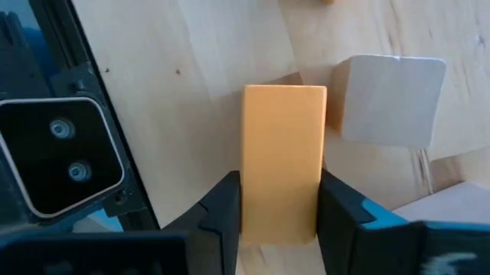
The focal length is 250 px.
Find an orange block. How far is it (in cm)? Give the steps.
Position in the image: (282, 156)
Endpoints: (279, 244), (284, 85)
Size in the image = sqrt((284 - 279)**2 + (244 - 85)**2) = 159 px
Real size ~ 5.8 cm
Depth = focal length * real size / size in the image = 250 * 5.8 / 159 = 9.1 cm
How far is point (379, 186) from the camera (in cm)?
11.5
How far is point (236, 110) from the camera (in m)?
0.12
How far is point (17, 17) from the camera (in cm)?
10.8
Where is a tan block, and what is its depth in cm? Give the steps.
Position in the image: (390, 100)
Endpoints: (381, 145), (388, 56)
Size in the image = sqrt((388 - 381)**2 + (145 - 56)**2) = 89 px
Real size ~ 2.9 cm
Depth = focal length * real size / size in the image = 250 * 2.9 / 89 = 8.1 cm
